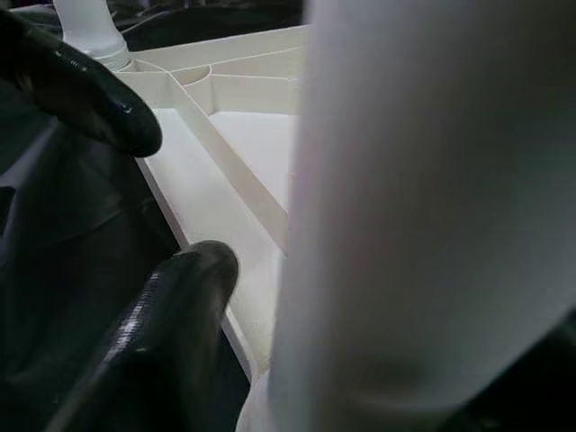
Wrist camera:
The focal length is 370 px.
Is point [544, 70] less than 6 inches from the camera?

yep

the depth at point [536, 269], in inches? A rough figure will do. Reply in plain English.

It's roughly 4 inches from the lens.

Tell me the distance from the viewpoint to point [541, 266]. (in inches) A rough figure will do. Reply in plain English.

The camera is 4 inches from point [541, 266].

distance from camera to point [532, 103], in inches? A rough figure will do. Reply in plain English.

3 inches, roughly.

How far is point [544, 70] away from point [159, 294], in inches? A rough figure will do. Reply in plain English.

~4 inches

